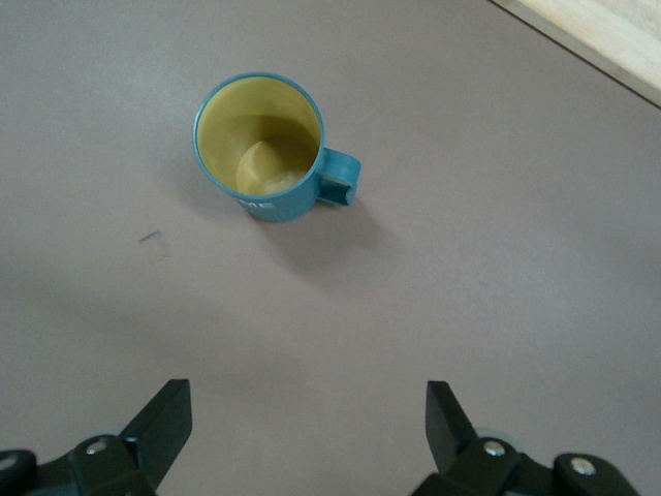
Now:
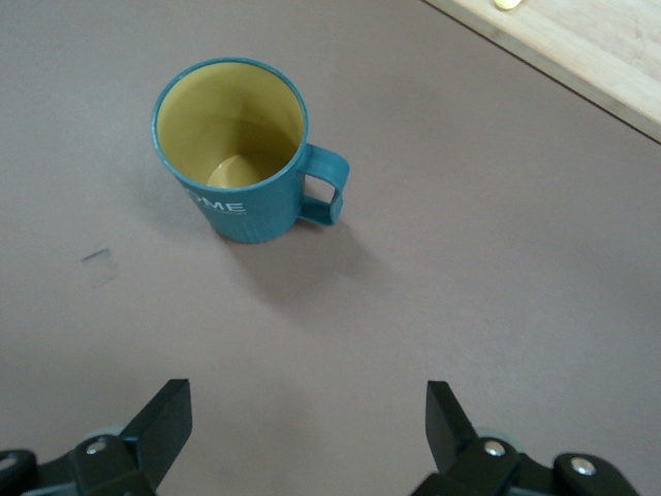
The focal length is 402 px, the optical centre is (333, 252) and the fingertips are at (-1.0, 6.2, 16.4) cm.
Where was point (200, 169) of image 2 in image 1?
[230, 163]
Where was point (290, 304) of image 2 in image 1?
[314, 273]
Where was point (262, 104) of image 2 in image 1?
[282, 105]
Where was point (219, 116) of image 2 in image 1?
[245, 115]
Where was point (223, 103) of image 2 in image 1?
[248, 106]
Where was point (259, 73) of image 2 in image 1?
[279, 85]
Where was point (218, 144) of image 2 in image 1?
[244, 136]
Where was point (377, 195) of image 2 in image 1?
[388, 173]
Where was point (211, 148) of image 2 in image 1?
[238, 142]
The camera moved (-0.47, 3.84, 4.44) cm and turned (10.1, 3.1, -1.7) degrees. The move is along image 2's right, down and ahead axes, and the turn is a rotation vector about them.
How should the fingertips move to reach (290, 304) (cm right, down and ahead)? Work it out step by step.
Same point in image 1: (314, 273)
Lens distortion: small
With the camera's turn undone = (314, 273) rotated by (-10.1, -3.1, 1.7) degrees = (290, 345)
Parallax in y = 345 - 304 = 41 px
Pixels from centre = 345 - 252 = 93 px
Depth = (focal length * move down - pixels from centre * move ahead) / parallax = (402 * 3.84 - 93 * 4.44) / 41 = (1543.68 - 412.92) / 41 = 1130.76 / 41 = 27.6 cm
Right of the camera = (x - centre x) * depth / focal length = (290 - 333) * 27.6 / 402 = -3.0 cm
Down from the camera = (y - centre y) * depth / focal length = (304 - 252) * 27.6 / 402 = 3.6 cm
From the fingertips = (right, down, depth) - fingertips = (-3.0, 3.6, 27.6) - (-1.0, 6.2, 16.4) = (-2.0, -2.6, 11.2) cm
Is that point where the fingertips would close? no
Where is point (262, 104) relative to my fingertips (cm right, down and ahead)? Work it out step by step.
Same point in image 1: (282, 105)
Lens distortion: small
With the camera's turn undone = (282, 105) rotated by (-10.1, -3.1, 1.7) degrees = (266, 179)
Parallax in y = 179 - 104 = 75 px
Pixels from centre = 179 - 252 = -73 px
Depth = (focal length * move down - pixels from centre * move ahead) / parallax = (402 * 3.84 - (-73) * 4.44) / 75 = (1543.68 - (-324.12)) / 75 = 1867.8 / 75 = 24.9 cm
Right of the camera = (x - centre x) * depth / focal length = (262 - 333) * 24.9 / 402 = -4.4 cm
Down from the camera = (y - centre y) * depth / focal length = (104 - 252) * 24.9 / 402 = -9.2 cm
From the fingertips = (right, down, depth) - fingertips = (-4.4, -9.2, 24.9) - (-1.0, 6.2, 16.4) = (-3.4, -15.4, 8.5) cm
Is that point where the fingertips would close? no
